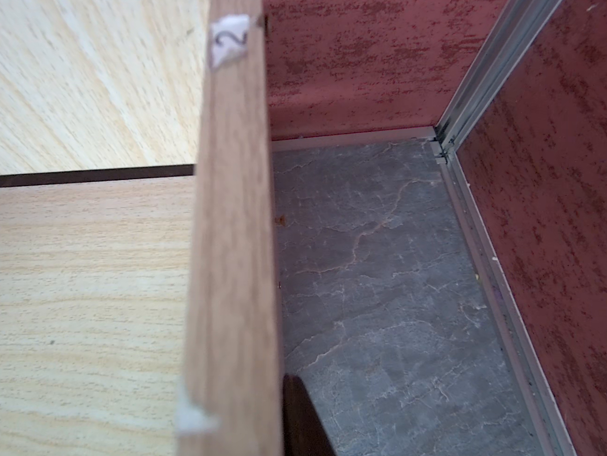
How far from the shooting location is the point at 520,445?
0.36 metres

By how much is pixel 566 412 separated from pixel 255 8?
0.53m

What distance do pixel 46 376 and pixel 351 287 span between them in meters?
0.33

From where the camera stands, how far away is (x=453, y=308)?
0.41 metres

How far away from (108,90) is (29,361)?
4.83 inches

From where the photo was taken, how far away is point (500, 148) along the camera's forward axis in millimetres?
470

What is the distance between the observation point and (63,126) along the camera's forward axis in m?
0.11

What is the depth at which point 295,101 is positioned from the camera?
0.46 m

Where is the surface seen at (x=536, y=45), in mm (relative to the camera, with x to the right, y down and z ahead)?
(262, -196, 396)

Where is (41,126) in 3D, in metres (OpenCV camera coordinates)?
(-0.107, -0.039, 0.112)

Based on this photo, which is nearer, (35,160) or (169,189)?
(35,160)

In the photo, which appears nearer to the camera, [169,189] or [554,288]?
[169,189]

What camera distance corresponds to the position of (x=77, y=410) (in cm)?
12.5

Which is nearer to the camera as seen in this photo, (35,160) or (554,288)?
(35,160)

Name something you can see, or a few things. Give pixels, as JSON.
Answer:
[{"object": "side panel", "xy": [231, 281]}]

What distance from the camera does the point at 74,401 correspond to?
12.6 cm

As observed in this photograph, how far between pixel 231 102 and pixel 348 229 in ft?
1.30

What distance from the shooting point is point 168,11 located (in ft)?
0.28
